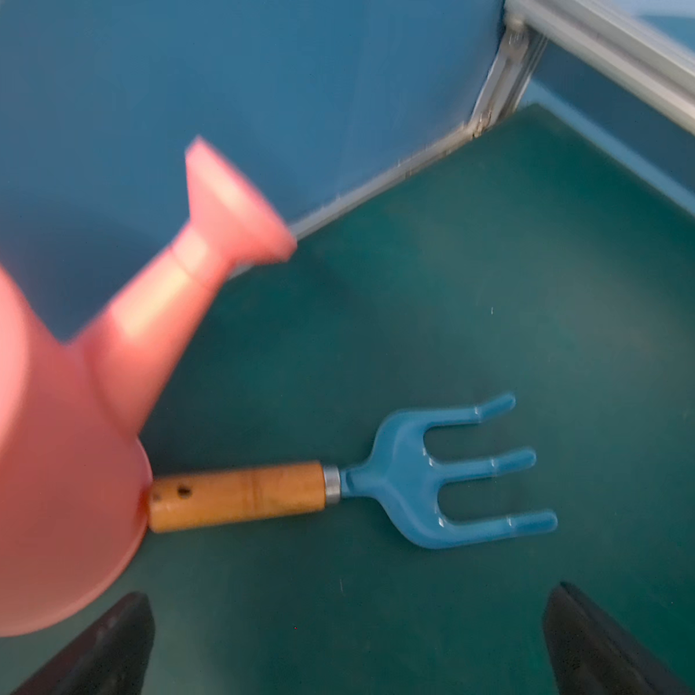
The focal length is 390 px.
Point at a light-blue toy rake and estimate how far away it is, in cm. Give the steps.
Pixel: (401, 476)
Edge pixels: (149, 523), (534, 462)
Size in the image = √((534 - 149)² + (523 - 462)²) = 390 px
Physical size ≈ 20.4 cm
Distance = focal length · physical size / size in the image = 390 · 20.4 / 390 = 20.4 cm
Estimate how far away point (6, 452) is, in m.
0.085
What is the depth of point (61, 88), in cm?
16.2
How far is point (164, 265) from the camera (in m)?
0.129
